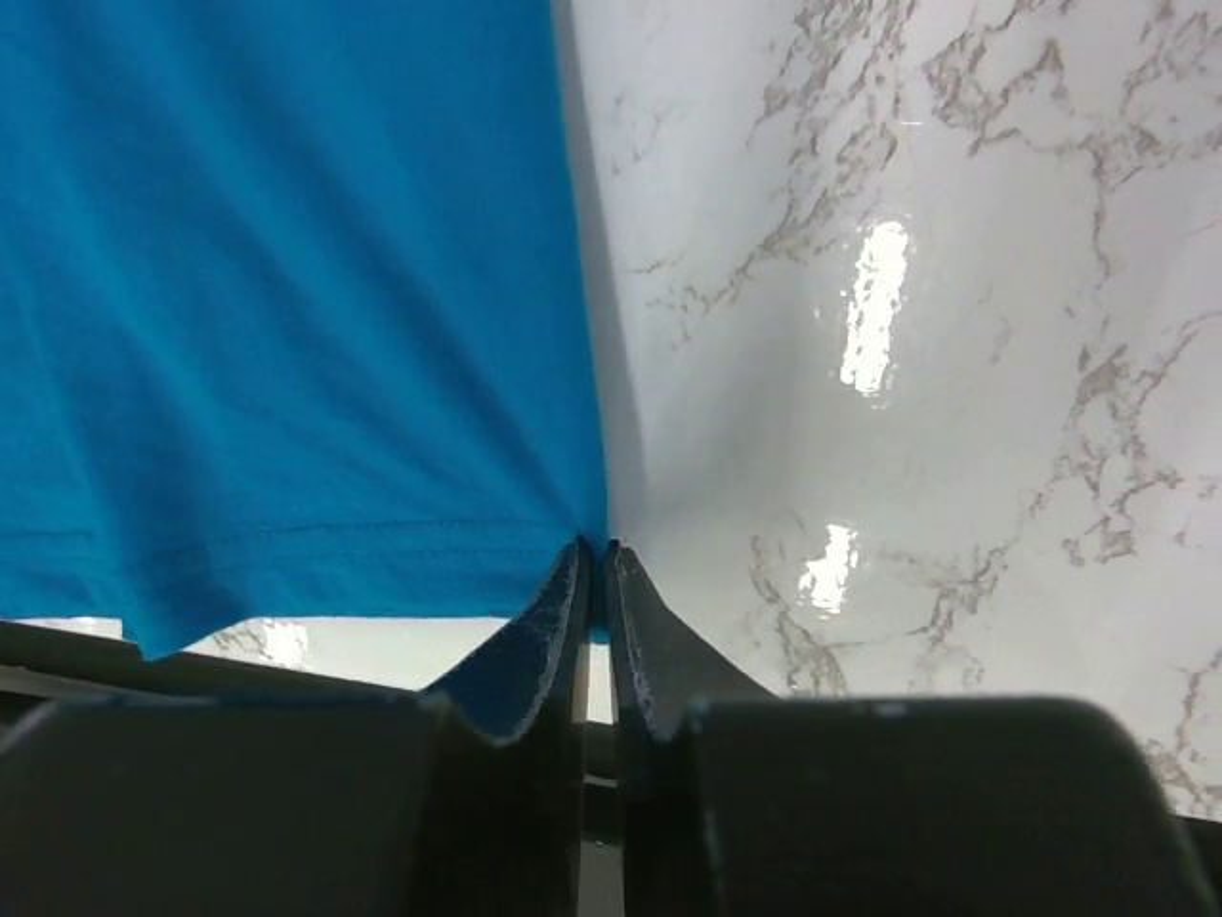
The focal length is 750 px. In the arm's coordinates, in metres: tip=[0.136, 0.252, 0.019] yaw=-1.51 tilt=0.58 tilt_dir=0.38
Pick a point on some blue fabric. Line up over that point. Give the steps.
Blue fabric: pixel (298, 377)
Spot straight below the gripper: (606, 546)
Error right in the picture: about -0.065 m
Error up in the picture: about 0.035 m
Picture right, in the arm's axes = (cos(yaw), sin(yaw)) = (cos(-1.51), sin(-1.51)) = (0.061, -0.998)
Picture up, in the arm's axes = (-sin(yaw), cos(yaw)) = (0.998, 0.061)
Move = error right * picture right + error up * picture up = -0.065 * (0.061, -0.998) + 0.035 * (0.998, 0.061) = (0.031, 0.067) m
Target = tip + move = (0.136, 0.252) + (0.031, 0.067) = (0.167, 0.319) m
Distance to move = sqrt(0.031^2 + 0.067^2) = 0.074 m
Already lined up (within 0.02 m)? 0.074 >= 0.02, so no
